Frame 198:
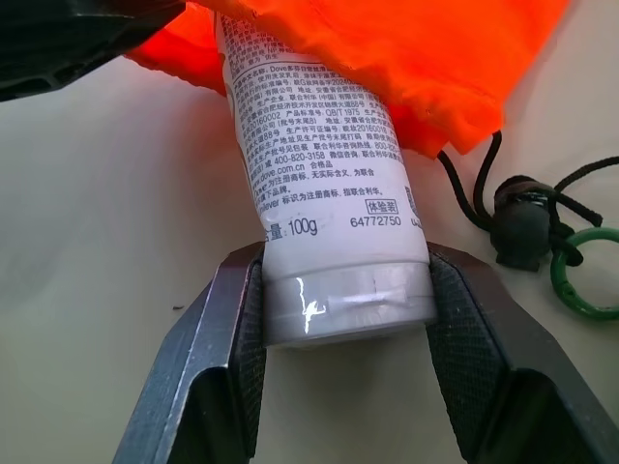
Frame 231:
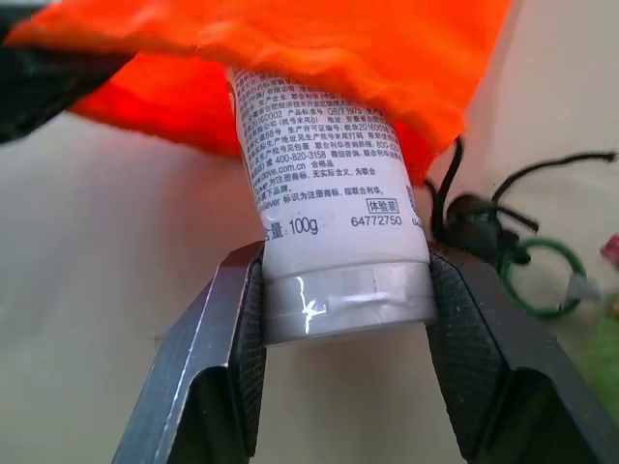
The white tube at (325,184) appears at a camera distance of 8 centimetres.
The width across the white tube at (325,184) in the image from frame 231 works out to 4 centimetres.
